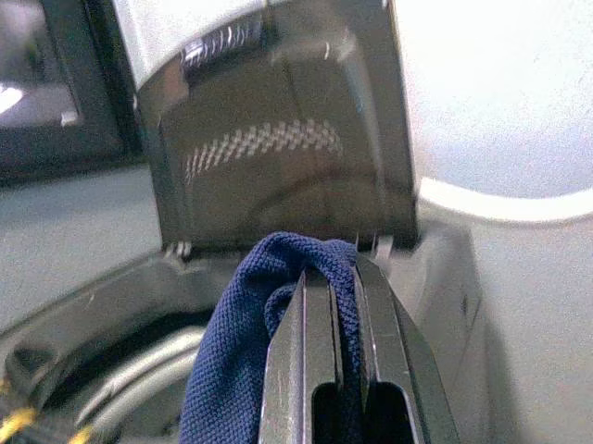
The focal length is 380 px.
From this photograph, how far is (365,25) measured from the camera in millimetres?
369

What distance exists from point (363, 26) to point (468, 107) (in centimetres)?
18.1

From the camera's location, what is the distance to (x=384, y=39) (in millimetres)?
363

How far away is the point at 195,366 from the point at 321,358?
0.044m

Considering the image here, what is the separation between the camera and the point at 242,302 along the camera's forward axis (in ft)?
0.332

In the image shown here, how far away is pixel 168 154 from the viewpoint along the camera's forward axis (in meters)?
0.574

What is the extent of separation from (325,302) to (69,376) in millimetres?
489

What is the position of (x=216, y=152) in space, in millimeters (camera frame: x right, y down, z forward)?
(-114, -93, 531)

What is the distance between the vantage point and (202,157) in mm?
545

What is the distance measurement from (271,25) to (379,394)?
1.439ft

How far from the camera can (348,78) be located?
0.394 m

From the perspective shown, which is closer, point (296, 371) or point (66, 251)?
point (296, 371)

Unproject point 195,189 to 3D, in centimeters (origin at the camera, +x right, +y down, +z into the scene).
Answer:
(-15.2, -4.3, 56.1)

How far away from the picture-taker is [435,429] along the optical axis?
61mm

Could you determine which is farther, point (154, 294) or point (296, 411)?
point (154, 294)

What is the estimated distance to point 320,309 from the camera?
7.9cm

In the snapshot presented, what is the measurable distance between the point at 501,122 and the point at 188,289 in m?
0.483

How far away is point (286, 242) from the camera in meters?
0.104

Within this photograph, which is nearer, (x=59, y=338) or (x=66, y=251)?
(x=59, y=338)

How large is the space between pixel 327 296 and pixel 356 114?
0.347 metres

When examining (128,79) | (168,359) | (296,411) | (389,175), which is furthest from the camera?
(128,79)

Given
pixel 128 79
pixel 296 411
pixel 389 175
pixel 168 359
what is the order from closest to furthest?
pixel 296 411, pixel 389 175, pixel 168 359, pixel 128 79

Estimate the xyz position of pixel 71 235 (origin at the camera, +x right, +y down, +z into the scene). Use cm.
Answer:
(-38.2, 3.0, 63.4)
